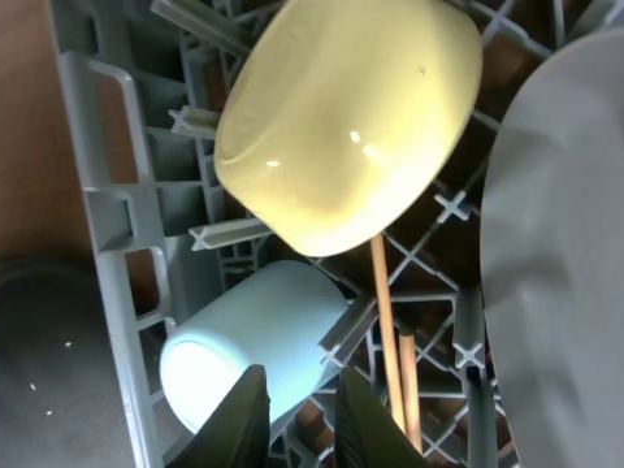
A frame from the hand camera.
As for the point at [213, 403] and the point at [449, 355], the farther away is the point at [449, 355].
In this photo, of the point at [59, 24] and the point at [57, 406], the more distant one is the point at [57, 406].
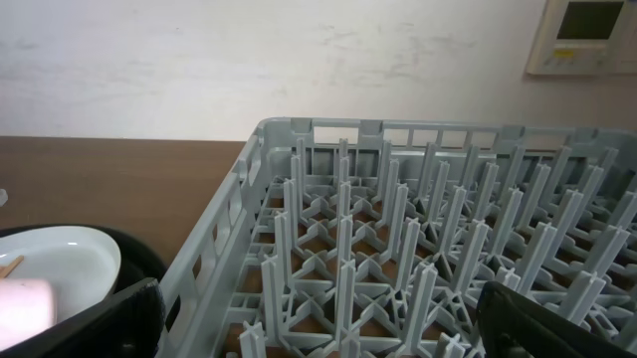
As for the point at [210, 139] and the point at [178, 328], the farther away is the point at [210, 139].
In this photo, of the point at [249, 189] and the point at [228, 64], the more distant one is the point at [228, 64].
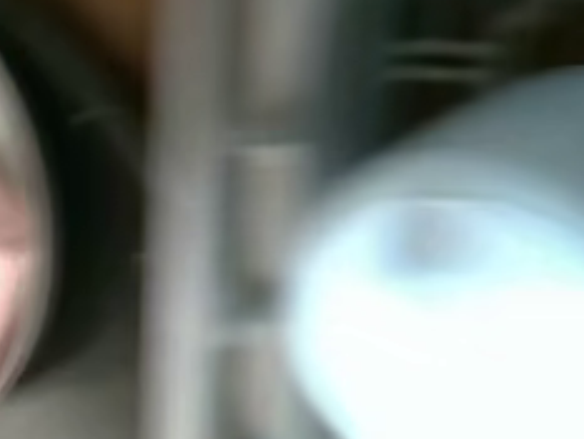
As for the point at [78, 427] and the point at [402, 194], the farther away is the point at [78, 427].
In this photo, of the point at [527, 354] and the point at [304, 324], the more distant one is the point at [304, 324].
